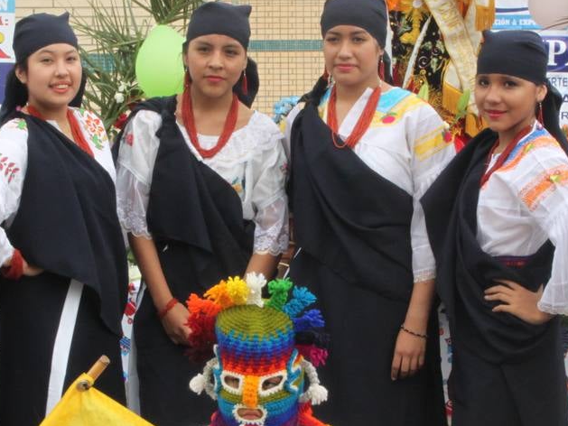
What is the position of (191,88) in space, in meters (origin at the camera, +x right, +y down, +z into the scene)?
(-0.31, -0.41, 4.53)

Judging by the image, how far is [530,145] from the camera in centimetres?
403

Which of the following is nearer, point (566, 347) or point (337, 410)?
point (337, 410)

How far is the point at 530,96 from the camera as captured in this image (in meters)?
4.04

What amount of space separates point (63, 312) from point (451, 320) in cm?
120

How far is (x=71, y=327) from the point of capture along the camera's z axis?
417cm

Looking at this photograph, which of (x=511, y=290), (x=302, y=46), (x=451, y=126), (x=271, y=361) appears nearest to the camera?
(x=271, y=361)

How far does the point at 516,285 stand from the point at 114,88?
8.16 ft

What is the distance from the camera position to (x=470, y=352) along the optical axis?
4.16 metres

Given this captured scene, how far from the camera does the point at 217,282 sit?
4.43 meters

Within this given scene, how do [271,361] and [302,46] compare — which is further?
[302,46]

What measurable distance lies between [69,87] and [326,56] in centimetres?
86

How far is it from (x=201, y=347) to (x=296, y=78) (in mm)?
7231

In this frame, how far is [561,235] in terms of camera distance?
12.7 feet

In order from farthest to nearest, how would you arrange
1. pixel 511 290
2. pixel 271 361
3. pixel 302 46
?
pixel 302 46 → pixel 511 290 → pixel 271 361

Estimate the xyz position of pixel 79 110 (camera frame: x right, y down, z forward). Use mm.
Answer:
(-672, -335, 4430)

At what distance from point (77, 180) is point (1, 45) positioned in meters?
1.59

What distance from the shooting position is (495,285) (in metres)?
4.06

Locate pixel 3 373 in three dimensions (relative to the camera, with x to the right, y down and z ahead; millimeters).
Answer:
(-885, 504, 4212)

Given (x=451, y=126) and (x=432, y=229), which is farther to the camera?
(x=451, y=126)

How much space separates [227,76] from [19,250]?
882mm

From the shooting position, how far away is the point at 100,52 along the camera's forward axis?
6.13m

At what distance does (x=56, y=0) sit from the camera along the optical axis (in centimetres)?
1091
